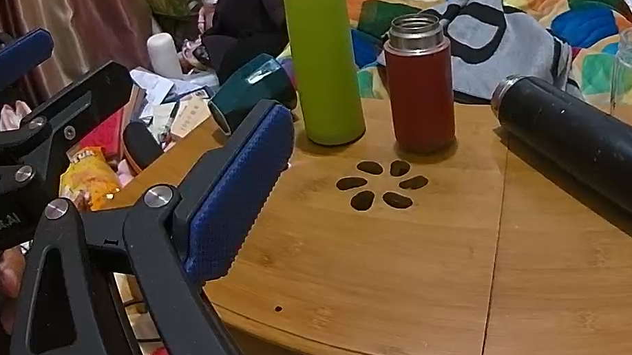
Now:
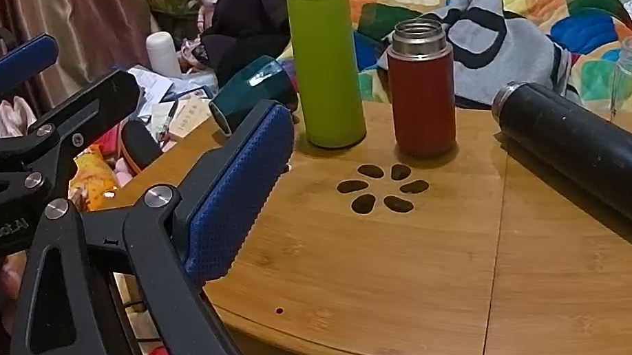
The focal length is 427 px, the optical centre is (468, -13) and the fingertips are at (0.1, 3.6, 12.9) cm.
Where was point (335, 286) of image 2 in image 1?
[336, 283]
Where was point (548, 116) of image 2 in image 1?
[548, 110]
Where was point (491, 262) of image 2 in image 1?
[491, 258]
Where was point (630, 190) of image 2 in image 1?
[631, 184]
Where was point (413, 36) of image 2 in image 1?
[410, 30]
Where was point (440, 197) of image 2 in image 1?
[440, 193]
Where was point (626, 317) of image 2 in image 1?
[628, 312]
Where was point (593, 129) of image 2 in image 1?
[593, 123]
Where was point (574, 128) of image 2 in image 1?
[574, 122]
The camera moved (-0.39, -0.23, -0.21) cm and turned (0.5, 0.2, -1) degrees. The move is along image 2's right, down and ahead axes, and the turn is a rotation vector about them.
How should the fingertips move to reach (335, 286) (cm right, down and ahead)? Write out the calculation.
In image 1: (336, 283)
Lens distortion: too large to triangulate
Depth by eye ≈ 22.8 cm
Right of the camera ≈ -9.0 cm
Down from the camera ≈ 20.4 cm
Offset = (right, down, depth) - fingertips = (-9.0, 20.4, 22.8) - (0.1, 3.6, 12.9) = (-9.1, 16.8, 9.9) cm
Would the fingertips close on that exact spot? no
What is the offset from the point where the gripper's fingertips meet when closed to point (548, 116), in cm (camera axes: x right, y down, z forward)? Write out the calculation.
In image 1: (548, 110)
Lens distortion: small
With the camera's turn undone = (548, 110) rotated by (-0.5, -0.2, 1) degrees = (544, 115)
Disparity in x = 544 - 548 = -4 px, too small to triangulate
Depth by eye ≈ 35.9 cm
Right of the camera ≈ 7.1 cm
Down from the camera ≈ 11.4 cm
Offset = (right, down, depth) - fingertips = (7.1, 11.4, 35.9) - (0.1, 3.6, 12.9) = (7.0, 7.8, 23.0) cm
Would the fingertips close on that exact spot? no
